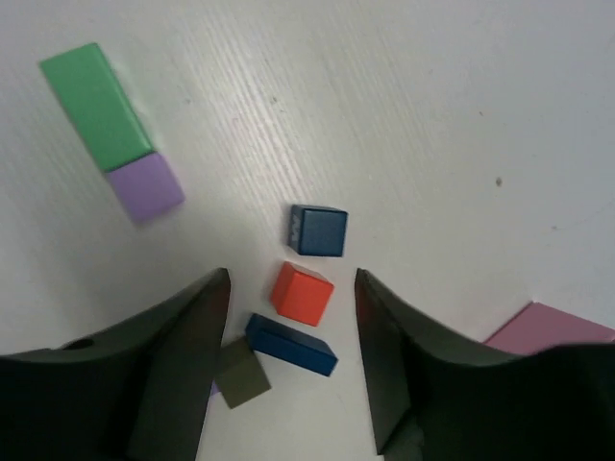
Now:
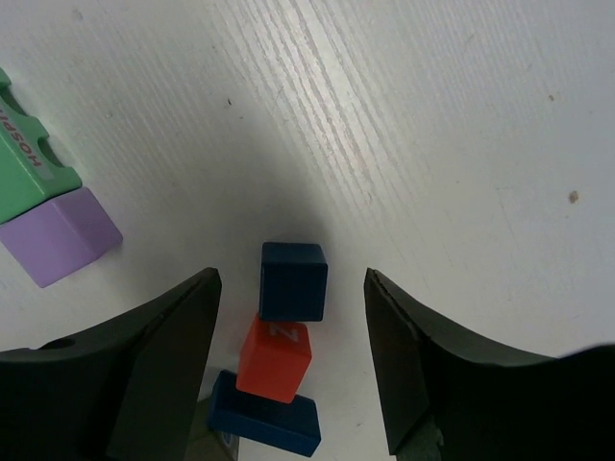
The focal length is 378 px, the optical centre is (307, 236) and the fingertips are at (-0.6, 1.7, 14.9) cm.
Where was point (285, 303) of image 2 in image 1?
[316, 239]
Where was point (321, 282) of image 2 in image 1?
[342, 225]
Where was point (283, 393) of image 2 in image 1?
[312, 317]
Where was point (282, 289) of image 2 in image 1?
[316, 229]
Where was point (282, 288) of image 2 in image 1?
[315, 229]
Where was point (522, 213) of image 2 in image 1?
[467, 191]
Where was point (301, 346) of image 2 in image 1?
[324, 280]
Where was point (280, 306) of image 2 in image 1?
[313, 243]
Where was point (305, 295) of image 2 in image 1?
[331, 235]
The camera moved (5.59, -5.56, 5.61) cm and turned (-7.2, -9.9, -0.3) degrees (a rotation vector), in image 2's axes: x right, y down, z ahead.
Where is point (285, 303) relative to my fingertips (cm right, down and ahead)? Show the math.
Match in image 1: (316, 239)
Lens distortion: small
Corrected for the turn = (316, 239) rotated by (7.2, 9.9, 0.3) degrees = (383, 191)
Disparity in y = 191 − 303 = -112 px
Pixels from centre = 191 − 236 = -45 px
Depth = (focal length × move down − pixels from centre × move ahead) ÷ disparity = (378 × (-5.56) − (-45) × 5.61) ÷ (-112) = (-2101.68 − (-252.45)) ÷ (-112) = -1849.23 ÷ (-112) = 16.5 cm
Right of the camera = (x − centre x) × depth ÷ focal length = (285 − 307) × 16.5 ÷ 378 = -1.0 cm
Down from the camera = (y − centre y) × depth ÷ focal length = (303 − 236) × 16.5 ÷ 378 = 2.9 cm
Offset = (right, down, depth) − fingertips = (-1.0, 2.9, 16.5) − (-0.6, 1.7, 14.9) = (-0.4, 1.2, 1.6) cm
Between the fingers? no
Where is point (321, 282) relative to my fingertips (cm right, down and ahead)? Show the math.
Match in image 1: (342, 225)
Lens distortion: small
Corrected for the turn = (342, 225) rotated by (7.2, 9.9, 0.3) degrees = (411, 176)
Disparity in y = 176 − 282 = -106 px
Pixels from centre = 176 − 236 = -60 px
Depth = (focal length × move down − pixels from centre × move ahead) ÷ disparity = (378 × (-5.56) − (-60) × 5.61) ÷ (-106) = (-2101.68 − (-336.6)) ÷ (-106) = -1765.08 ÷ (-106) = 16.7 cm
Right of the camera = (x − centre x) × depth ÷ focal length = (321 − 307) × 16.7 ÷ 378 = 0.6 cm
Down from the camera = (y − centre y) × depth ÷ focal length = (282 − 236) × 16.7 ÷ 378 = 2.0 cm
Offset = (right, down, depth) − fingertips = (0.6, 2.0, 16.7) − (-0.6, 1.7, 14.9) = (1.2, 0.3, 1.8) cm
Between the fingers? maybe
